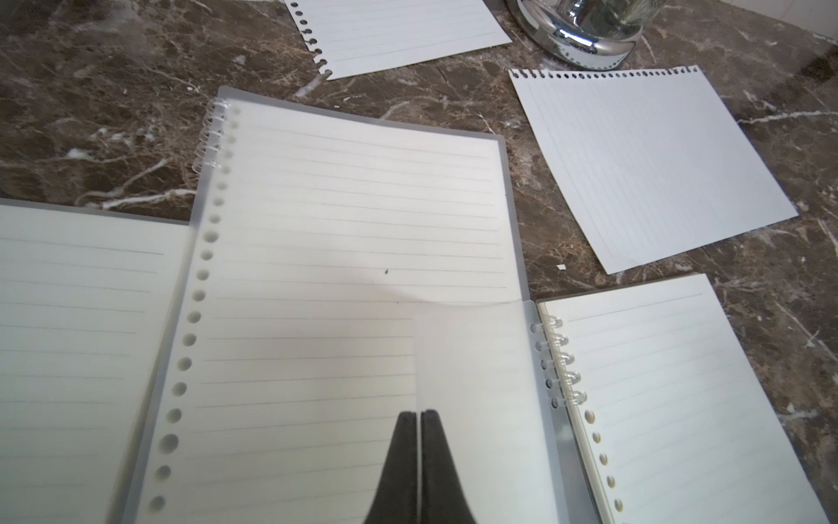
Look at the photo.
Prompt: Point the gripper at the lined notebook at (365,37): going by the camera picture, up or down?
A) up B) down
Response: A

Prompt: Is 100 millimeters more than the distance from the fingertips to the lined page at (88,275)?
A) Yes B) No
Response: B

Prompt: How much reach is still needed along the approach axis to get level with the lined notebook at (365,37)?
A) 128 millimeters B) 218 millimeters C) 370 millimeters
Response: B

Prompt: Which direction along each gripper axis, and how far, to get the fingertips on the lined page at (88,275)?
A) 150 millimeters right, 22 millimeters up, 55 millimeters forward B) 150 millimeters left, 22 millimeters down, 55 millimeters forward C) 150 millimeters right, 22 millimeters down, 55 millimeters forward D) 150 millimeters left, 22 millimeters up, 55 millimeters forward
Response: D

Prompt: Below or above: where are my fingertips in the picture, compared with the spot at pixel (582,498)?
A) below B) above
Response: B

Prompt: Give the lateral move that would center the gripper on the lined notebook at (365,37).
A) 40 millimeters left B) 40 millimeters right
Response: A

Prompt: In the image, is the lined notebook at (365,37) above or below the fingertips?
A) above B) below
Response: A

